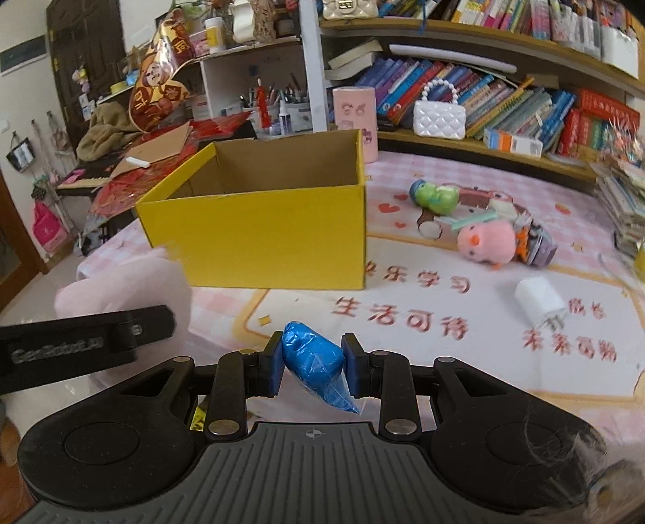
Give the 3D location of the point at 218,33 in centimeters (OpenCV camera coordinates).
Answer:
(-28.1, -70.9, 67.3)

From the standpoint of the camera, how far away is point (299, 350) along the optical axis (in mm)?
119

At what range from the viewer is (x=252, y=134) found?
813 mm

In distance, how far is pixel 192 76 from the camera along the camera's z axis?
0.83 meters

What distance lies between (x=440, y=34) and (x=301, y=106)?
0.46m

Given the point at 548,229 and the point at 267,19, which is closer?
the point at 548,229

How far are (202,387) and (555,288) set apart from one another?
0.38 metres

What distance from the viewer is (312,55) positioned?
0.58m

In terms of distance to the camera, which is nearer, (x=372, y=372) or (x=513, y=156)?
(x=372, y=372)

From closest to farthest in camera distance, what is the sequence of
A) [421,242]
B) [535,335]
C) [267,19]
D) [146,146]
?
[535,335]
[421,242]
[267,19]
[146,146]

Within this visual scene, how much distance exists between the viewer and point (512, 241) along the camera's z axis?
290 mm

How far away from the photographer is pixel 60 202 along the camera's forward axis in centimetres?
173.9

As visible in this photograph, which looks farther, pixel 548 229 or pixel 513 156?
pixel 513 156

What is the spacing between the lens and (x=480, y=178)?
519 mm

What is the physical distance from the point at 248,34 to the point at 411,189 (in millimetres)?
525

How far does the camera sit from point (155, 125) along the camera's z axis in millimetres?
882

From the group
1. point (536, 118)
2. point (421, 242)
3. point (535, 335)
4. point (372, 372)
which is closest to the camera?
point (372, 372)

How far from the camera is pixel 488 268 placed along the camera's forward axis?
0.32 m

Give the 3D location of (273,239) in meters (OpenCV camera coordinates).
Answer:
(-0.036, -0.027, 0.284)

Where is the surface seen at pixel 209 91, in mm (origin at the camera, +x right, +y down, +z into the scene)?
(-330, -571, 817)

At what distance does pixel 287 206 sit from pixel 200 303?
0.490ft

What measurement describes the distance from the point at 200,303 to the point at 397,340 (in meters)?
0.21

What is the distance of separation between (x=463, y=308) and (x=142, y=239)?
1.567ft
